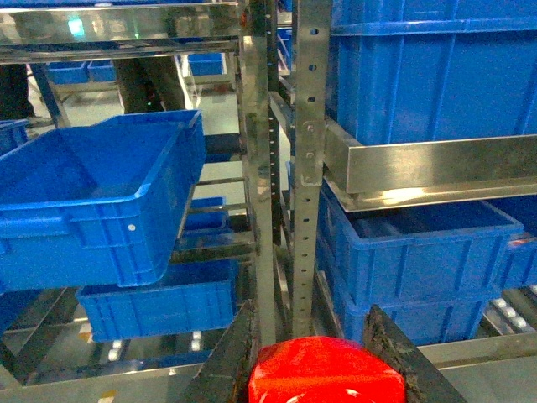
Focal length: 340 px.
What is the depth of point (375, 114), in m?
0.452
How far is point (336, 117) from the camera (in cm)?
60.3
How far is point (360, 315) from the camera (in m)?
0.730
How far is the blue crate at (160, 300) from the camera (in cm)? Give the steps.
Real span: about 40.3 cm
Edge pixels: (85, 309), (234, 292)
Apparent span = sqrt((234 - 85)^2 + (309 - 292)^2) = 150 px
Distance from the camera = focal length * real span / apparent span = 340 * 40.3 / 150 = 91.3 cm
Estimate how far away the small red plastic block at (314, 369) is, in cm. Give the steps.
Real span: about 3.0 cm
Edge pixels: (253, 369), (393, 369)
Apparent span = 393 - 253 = 140 px
Distance from the camera = focal length * real span / apparent span = 340 * 3.0 / 140 = 7.3 cm
